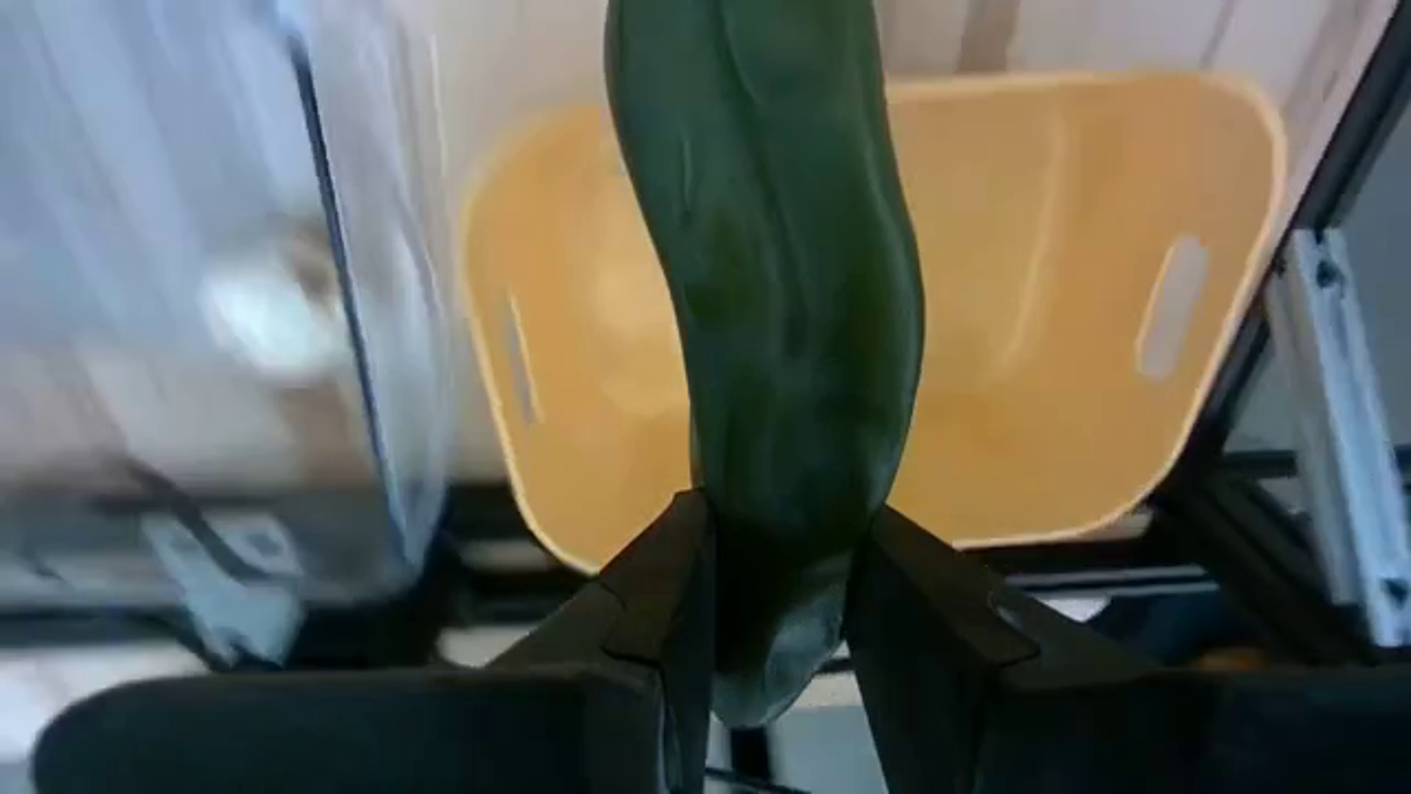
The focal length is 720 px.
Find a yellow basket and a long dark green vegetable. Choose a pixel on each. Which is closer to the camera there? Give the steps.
Yellow basket: pixel (1037, 331), depth ≈ 27.4 cm
Long dark green vegetable: pixel (770, 287), depth ≈ 8.4 cm
Compare the depths: 8.4 < 27.4
Answer: long dark green vegetable
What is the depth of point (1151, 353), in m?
0.225
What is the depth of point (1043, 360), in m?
0.273
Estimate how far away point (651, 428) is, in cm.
28.0
